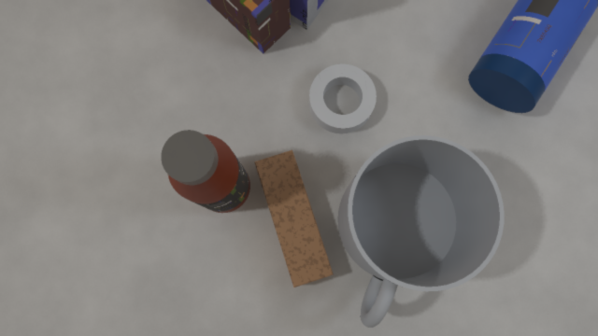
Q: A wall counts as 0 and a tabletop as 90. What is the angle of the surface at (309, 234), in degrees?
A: 90
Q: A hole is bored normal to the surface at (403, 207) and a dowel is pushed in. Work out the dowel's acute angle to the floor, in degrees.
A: 90
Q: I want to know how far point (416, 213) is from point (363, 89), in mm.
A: 110
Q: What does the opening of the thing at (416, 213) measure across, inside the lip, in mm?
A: 94
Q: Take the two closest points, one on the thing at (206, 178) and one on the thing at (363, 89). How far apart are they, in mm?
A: 72
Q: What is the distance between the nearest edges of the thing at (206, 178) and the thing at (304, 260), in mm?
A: 9
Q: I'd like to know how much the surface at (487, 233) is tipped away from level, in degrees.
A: 90
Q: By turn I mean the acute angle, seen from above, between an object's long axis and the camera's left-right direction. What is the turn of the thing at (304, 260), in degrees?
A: 72
